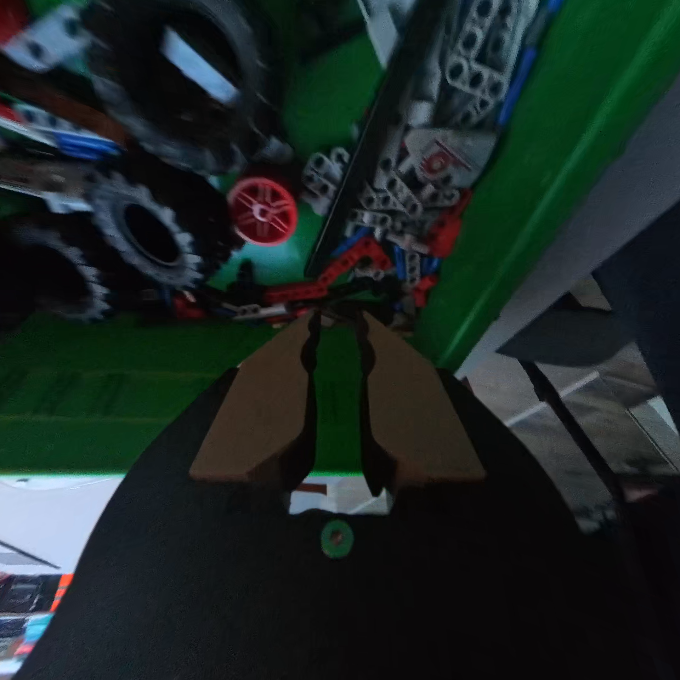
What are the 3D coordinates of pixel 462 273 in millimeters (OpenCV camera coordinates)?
(63, -34, 147)

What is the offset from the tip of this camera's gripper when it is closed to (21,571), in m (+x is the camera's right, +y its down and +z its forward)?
(-1.075, 0.796, 0.810)

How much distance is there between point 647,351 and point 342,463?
11.24 inches

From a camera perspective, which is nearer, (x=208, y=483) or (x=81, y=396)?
(x=208, y=483)

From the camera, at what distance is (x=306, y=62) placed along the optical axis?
106mm

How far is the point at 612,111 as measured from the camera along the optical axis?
0.277 ft

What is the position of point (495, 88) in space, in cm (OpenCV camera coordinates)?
(5.9, -9.6, 10.9)

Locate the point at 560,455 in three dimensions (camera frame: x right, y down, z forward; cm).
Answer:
(187.9, 98.7, 242.8)

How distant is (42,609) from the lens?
3.710 meters

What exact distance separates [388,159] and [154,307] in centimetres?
15.8

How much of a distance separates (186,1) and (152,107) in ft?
0.094

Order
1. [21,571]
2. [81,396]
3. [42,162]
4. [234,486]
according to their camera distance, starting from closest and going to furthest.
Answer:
[234,486] → [42,162] → [81,396] → [21,571]

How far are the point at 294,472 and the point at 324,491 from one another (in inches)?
18.33

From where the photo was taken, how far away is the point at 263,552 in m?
0.048

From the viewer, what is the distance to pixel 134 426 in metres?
0.141

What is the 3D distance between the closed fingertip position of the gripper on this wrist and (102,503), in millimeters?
578

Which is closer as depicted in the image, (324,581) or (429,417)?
(324,581)

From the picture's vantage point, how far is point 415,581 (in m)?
0.045

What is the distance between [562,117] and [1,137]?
0.217 meters

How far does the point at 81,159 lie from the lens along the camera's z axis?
4.81 inches

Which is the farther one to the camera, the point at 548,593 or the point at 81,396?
the point at 81,396

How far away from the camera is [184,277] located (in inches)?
4.95

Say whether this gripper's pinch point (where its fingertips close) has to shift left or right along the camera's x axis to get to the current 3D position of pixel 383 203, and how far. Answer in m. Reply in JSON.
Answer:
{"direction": "right", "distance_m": 0.021}

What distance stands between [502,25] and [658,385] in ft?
0.999

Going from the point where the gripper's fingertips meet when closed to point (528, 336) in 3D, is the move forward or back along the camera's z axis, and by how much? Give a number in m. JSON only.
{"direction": "forward", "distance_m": 0.188}

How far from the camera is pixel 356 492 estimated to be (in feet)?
9.885

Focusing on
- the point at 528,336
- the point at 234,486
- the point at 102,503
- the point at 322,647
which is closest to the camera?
the point at 322,647
